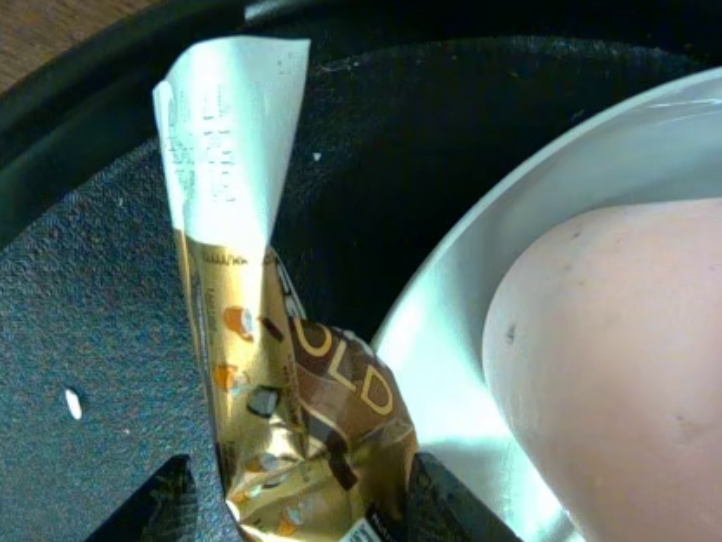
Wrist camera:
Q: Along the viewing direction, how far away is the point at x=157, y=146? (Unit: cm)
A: 10.9 centimeters
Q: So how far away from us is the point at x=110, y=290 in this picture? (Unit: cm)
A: 11.3 centimeters
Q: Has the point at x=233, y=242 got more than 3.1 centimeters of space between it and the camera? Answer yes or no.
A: Yes
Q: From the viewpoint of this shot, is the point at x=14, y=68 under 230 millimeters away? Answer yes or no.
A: Yes
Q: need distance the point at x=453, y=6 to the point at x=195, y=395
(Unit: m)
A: 0.096 meters
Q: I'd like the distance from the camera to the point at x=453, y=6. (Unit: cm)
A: 11.1 centimeters
